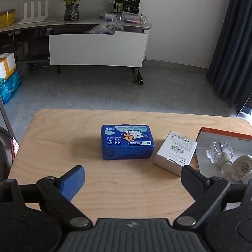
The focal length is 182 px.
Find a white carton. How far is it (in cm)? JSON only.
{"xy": [176, 152], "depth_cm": 29.9}
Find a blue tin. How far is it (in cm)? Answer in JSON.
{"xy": [127, 142], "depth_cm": 29.4}
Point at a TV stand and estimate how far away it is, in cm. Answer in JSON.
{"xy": [95, 41], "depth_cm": 95.3}
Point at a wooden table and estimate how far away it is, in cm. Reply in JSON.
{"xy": [124, 189], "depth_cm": 26.1}
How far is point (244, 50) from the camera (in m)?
1.032
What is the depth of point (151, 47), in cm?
145.4
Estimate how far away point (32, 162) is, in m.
0.267
